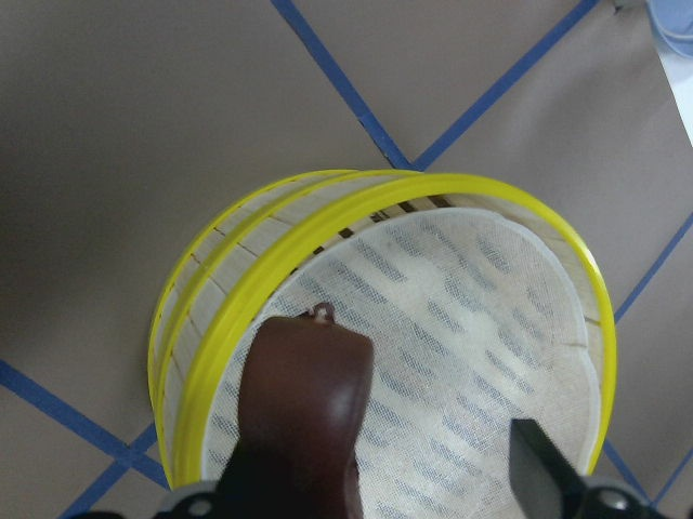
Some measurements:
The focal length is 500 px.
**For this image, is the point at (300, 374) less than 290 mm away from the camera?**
Yes

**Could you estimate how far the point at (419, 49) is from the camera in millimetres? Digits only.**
315

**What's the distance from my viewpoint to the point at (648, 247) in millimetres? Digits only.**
448

